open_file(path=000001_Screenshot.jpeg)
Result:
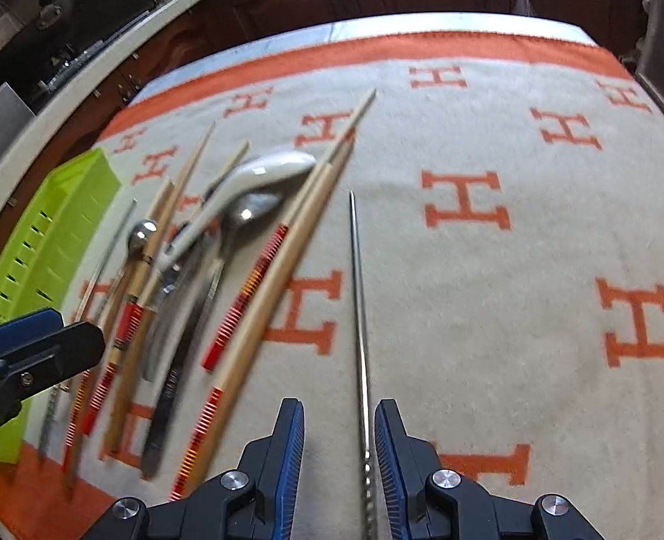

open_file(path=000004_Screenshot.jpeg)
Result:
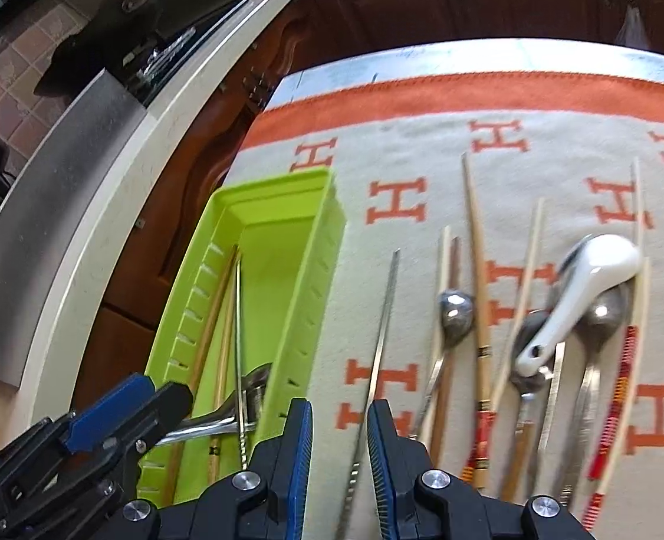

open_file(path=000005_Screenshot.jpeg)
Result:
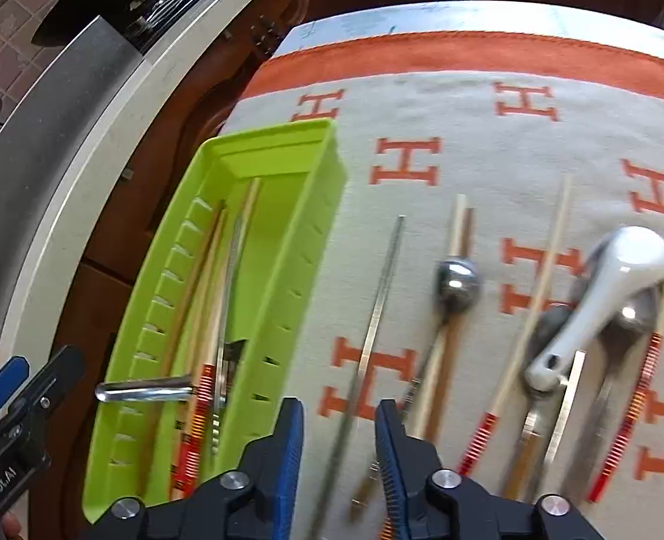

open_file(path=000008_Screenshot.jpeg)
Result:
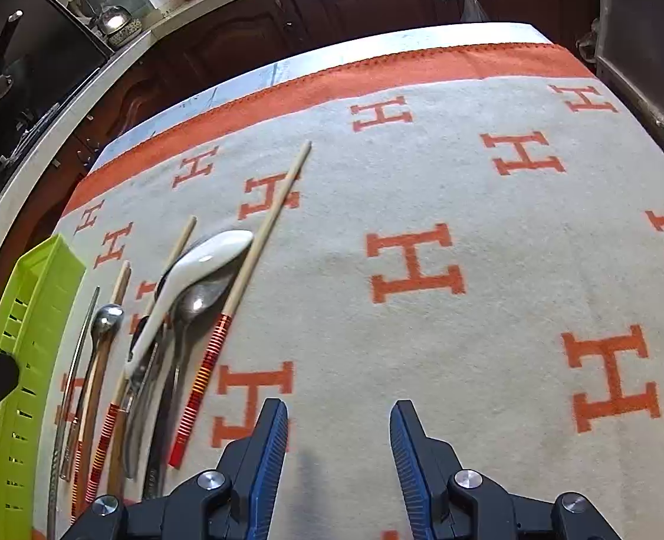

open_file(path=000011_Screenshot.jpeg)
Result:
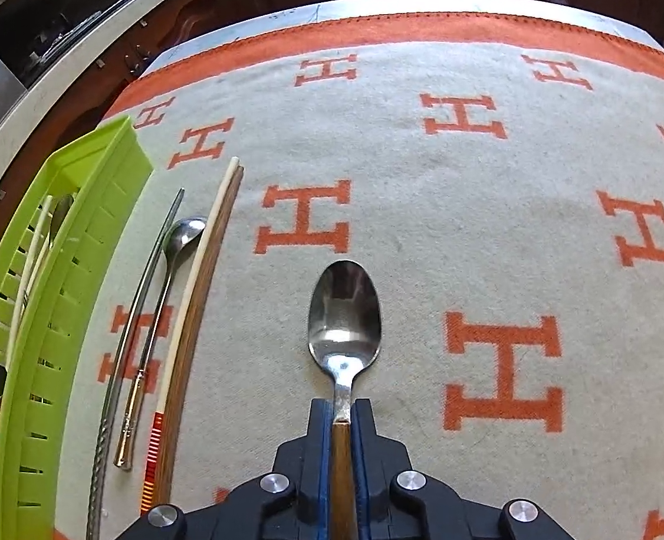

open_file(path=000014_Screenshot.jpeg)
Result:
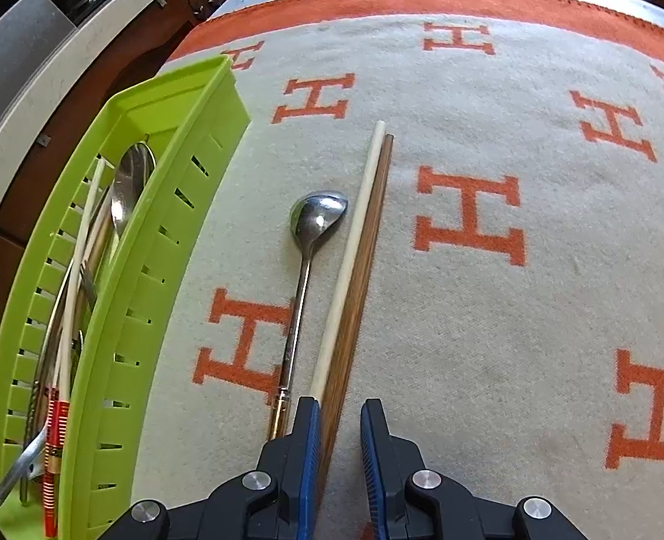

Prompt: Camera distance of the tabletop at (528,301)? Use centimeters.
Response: 12.4 cm.

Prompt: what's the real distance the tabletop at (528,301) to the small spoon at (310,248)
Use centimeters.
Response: 9.3 cm.

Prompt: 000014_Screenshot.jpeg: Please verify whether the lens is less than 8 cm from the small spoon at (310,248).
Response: No.

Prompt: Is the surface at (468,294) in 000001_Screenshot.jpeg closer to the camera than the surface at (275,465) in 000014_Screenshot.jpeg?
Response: No.

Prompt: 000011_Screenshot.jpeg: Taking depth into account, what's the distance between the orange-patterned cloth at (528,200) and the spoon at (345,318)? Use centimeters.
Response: 10.4 cm.

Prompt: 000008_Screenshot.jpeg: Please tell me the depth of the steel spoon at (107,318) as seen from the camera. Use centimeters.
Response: 23.5 cm.

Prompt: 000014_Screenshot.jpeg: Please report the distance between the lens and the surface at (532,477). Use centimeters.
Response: 9.7 cm.

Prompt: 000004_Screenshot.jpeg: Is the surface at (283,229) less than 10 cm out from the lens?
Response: No.

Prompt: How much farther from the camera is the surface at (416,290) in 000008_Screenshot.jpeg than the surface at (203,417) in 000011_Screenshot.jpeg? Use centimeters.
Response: 3.8 cm.

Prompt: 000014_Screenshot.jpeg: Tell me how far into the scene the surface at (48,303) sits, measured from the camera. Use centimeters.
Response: 18.5 cm.

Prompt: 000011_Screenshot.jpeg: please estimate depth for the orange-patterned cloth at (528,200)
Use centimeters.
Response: 15.3 cm.

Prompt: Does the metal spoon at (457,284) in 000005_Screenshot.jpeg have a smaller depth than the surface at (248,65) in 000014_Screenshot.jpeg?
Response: Yes.

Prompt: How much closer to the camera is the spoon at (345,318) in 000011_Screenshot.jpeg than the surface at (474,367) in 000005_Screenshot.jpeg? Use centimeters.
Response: 2.6 cm.

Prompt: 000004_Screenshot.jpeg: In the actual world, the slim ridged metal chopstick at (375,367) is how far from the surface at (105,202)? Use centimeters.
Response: 29.0 cm.

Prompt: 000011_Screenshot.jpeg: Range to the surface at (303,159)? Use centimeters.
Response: 20.0 cm.

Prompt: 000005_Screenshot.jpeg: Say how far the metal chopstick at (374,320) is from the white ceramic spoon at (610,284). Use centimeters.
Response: 12.8 cm.

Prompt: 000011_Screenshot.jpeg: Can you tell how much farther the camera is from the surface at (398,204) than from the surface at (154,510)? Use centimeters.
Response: 10.9 cm.

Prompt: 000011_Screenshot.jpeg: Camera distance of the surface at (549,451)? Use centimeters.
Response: 10.0 cm.

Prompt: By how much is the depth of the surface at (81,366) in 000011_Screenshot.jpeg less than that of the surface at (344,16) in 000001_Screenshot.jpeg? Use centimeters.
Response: 57.6 cm.

